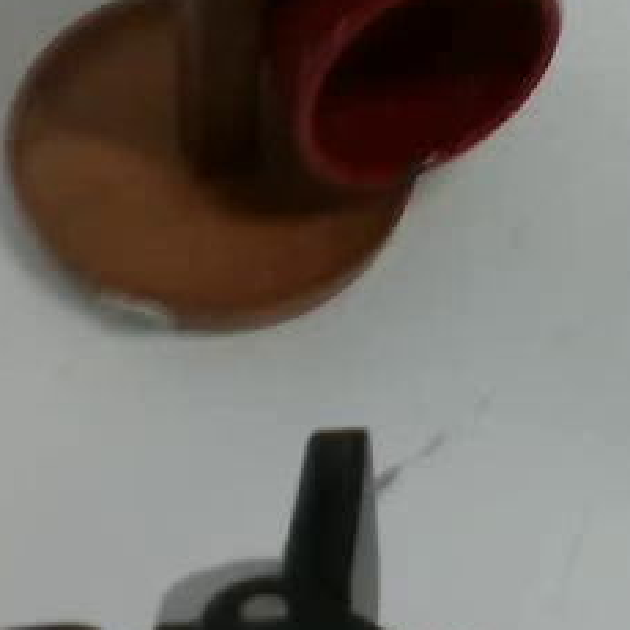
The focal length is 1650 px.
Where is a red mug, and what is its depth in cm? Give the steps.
Location: (412, 36)
Opposite edges: (271, 16), (558, 35)
Span in the image = sqrt((558 - 271)^2 + (35 - 16)^2) = 288 px
Real span: about 9.6 cm
Distance = focal length * real span / span in the image = 1650 * 9.6 / 288 = 55.0 cm
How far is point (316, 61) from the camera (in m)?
0.512
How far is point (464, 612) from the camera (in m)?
0.539
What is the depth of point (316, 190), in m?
0.598
